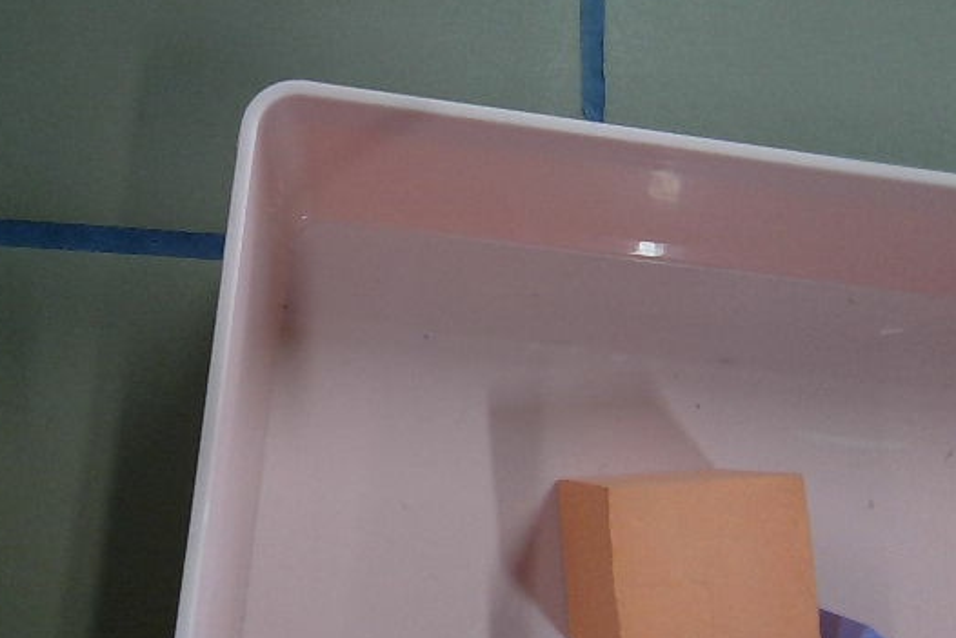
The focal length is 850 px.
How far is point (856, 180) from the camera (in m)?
0.241
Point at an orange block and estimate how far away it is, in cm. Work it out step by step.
Pixel: (689, 566)
Edges: (568, 589), (812, 570)
Apparent size = sqrt((812 - 568)^2 + (589 - 570)^2) = 245 px
Physical size ≈ 8.0 cm
Distance = focal length * physical size / apparent size = 850 * 8.0 / 245 = 27.8 cm
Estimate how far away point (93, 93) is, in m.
0.323
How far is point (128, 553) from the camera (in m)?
0.304
